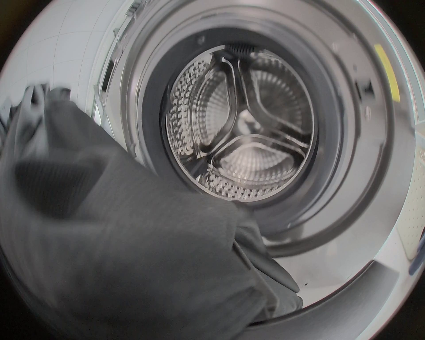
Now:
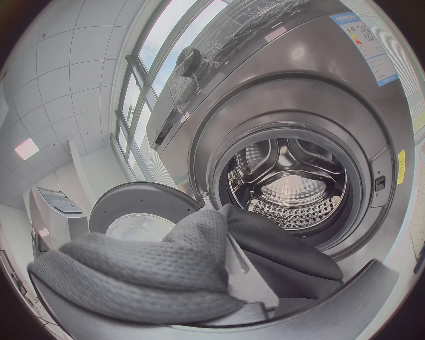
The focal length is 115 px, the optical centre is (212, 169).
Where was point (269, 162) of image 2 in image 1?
[227, 126]
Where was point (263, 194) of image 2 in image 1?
[221, 169]
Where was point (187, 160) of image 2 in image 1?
[120, 100]
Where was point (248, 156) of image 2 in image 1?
[207, 120]
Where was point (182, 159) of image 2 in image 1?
[117, 101]
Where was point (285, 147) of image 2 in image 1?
[245, 111]
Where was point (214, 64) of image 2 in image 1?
out of view
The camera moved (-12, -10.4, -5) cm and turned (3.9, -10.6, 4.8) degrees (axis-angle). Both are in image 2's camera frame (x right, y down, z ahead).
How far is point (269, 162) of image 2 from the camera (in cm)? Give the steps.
In image 1: (227, 126)
Lens distortion: small
Corrected for the turn = (227, 126) rotated by (-3.9, 10.6, -4.8) degrees = (245, 131)
Disparity in y = 131 - 162 = -31 px
Pixels from centre = 131 - 169 = -38 px
Depth = (focal length · move down - pixels from centre · move ahead) / disparity = (115 · (-10.4) - (-38) · (-5)) / (-31) = (-1196 - 190) / (-31) = -1386 / (-31) = 44.7 cm
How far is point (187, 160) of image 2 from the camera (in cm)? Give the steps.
In image 1: (120, 100)
Lens distortion: too large to triangulate
Depth by eye ≈ 29.3 cm
